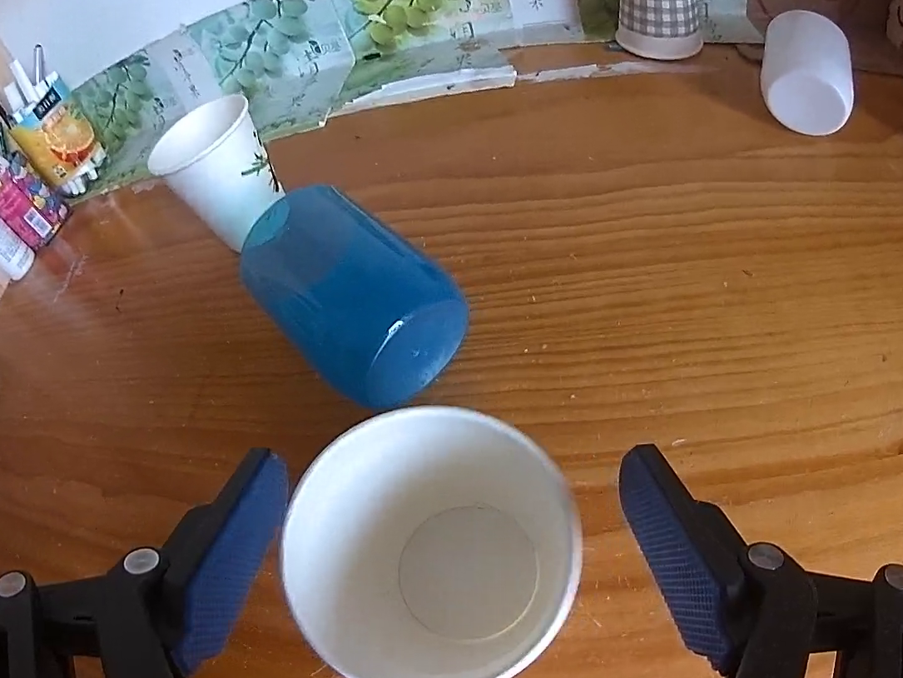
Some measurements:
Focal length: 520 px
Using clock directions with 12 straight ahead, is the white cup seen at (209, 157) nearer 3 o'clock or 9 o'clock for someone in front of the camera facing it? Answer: 3 o'clock
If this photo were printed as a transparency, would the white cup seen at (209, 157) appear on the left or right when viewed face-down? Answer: right
